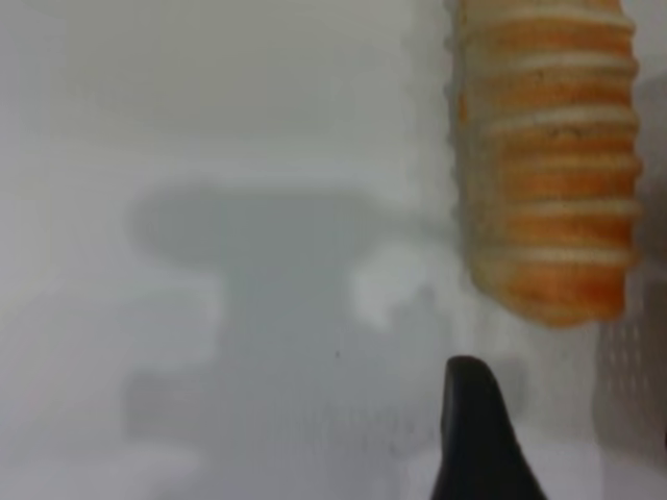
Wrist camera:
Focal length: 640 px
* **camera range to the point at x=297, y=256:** 248 mm
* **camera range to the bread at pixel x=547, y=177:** 222 mm
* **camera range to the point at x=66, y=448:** 233 mm
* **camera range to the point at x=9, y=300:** 232 mm
